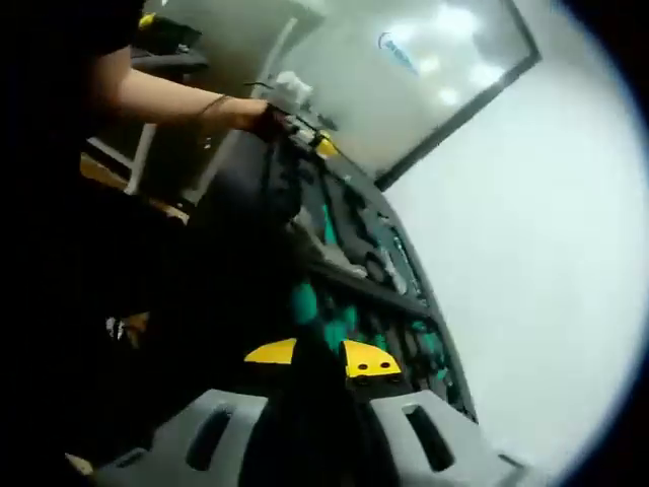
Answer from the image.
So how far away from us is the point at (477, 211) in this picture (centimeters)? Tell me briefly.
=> The depth of the point at (477, 211) is 61.2 centimeters.
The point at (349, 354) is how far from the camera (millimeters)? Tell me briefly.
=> From the viewpoint of this photo, the point at (349, 354) is 92 millimeters away.
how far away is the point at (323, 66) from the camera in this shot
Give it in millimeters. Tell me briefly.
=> The depth of the point at (323, 66) is 637 millimeters.
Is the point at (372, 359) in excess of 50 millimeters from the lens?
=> yes
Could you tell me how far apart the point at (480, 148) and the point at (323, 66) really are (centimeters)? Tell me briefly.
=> The real-world distance between the point at (480, 148) and the point at (323, 66) is approximately 72.4 centimeters.
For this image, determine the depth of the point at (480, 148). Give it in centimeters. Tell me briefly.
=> The camera is separated from the point at (480, 148) by 65.7 centimeters.
